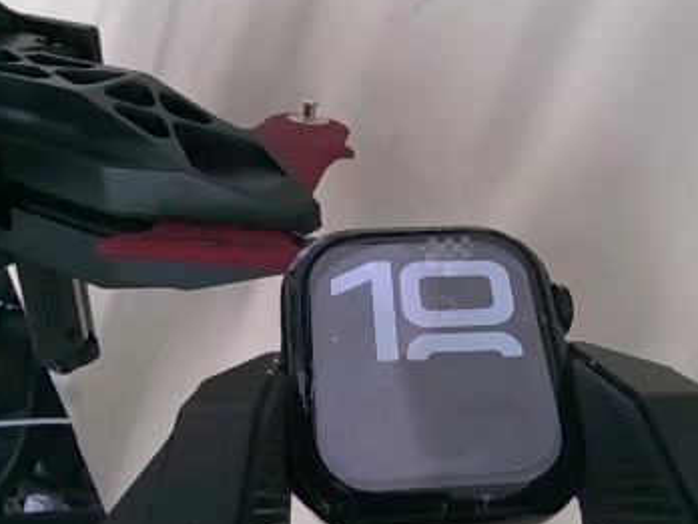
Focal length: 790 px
what is distance of point (223, 520) to the camera

6.4 cm

I'd like to know the distance between point (632, 322) and point (223, 520).

9.0 cm

I'm trying to figure out how much farther back point (526, 203) is than point (157, 203). Any idea?

4.3 cm

